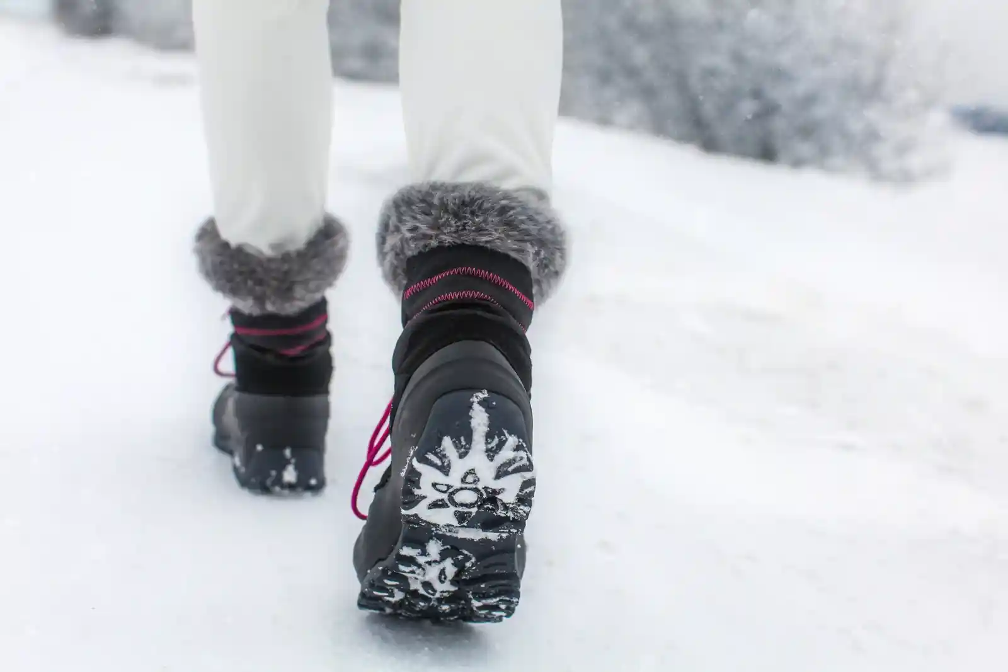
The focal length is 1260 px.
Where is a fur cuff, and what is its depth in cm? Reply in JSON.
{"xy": [472, 227], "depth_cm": 90.6}
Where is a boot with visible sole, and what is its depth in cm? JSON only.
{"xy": [453, 445], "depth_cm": 81.8}
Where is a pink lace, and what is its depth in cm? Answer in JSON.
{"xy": [373, 456], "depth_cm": 97.7}
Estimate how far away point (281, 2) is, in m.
0.953
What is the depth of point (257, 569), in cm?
98.5
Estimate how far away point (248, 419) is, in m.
1.127
